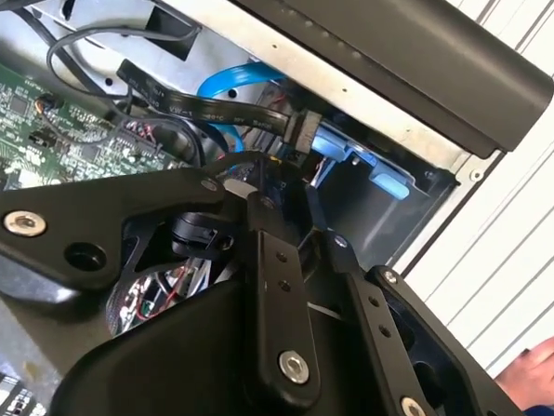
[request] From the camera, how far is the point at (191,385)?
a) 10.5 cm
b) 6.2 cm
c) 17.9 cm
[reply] b
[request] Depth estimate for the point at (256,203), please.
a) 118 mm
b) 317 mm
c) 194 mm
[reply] a
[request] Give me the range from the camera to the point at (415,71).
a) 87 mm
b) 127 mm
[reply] b
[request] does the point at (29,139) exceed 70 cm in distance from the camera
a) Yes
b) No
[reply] b
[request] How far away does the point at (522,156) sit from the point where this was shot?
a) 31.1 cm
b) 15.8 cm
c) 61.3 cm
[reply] a
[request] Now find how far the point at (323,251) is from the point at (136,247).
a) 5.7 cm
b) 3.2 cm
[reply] a
